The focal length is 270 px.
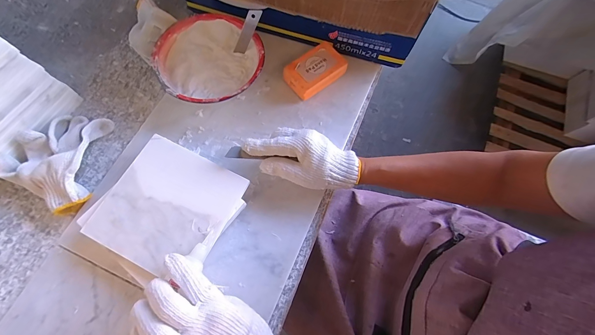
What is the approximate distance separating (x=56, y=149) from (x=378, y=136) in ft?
3.776

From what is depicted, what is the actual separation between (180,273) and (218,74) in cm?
29.8

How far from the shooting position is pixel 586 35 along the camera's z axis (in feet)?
3.264

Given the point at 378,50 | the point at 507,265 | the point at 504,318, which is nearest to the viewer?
the point at 504,318

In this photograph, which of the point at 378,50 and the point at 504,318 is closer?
the point at 504,318

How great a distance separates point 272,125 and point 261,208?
136 millimetres

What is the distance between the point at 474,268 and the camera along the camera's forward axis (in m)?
0.331

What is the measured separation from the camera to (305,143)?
0.346 m

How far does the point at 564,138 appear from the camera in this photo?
1.123 m

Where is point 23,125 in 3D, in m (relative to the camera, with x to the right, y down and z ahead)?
(-0.395, -0.060, 0.390)

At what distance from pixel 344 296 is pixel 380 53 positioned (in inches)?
16.23

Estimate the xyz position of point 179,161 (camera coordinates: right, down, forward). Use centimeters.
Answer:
(-16.1, -0.9, 36.8)

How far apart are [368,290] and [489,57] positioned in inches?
51.20

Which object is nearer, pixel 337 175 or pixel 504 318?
pixel 504 318

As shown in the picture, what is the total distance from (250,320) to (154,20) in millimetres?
455

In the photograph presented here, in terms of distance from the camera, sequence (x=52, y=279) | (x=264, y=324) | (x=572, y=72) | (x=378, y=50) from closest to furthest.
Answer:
(x=264, y=324), (x=52, y=279), (x=378, y=50), (x=572, y=72)

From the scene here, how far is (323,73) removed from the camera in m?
0.434

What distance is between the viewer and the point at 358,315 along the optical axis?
1.401ft

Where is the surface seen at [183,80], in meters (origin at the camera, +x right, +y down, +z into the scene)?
(-0.176, -0.134, 0.418)

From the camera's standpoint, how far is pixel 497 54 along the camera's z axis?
1.190 meters

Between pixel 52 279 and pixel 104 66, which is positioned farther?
pixel 104 66

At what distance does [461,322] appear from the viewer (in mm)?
295

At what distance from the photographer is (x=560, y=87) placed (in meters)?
1.197
